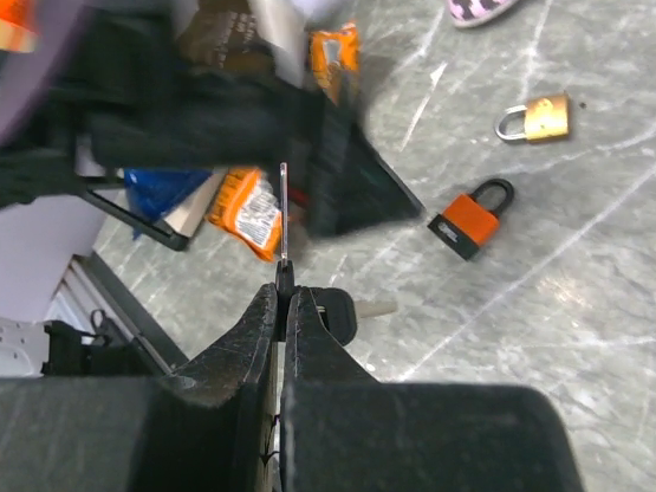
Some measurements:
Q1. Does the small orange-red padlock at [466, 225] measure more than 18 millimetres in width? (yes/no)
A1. Yes

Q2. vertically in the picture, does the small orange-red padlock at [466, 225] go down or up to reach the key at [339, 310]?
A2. down

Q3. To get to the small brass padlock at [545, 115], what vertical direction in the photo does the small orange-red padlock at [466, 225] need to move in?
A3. up

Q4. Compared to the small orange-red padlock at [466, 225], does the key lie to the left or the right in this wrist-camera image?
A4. left

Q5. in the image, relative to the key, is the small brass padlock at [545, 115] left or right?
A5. right

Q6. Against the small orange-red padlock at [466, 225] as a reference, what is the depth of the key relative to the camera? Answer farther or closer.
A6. closer

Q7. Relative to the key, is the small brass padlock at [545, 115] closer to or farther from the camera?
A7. farther

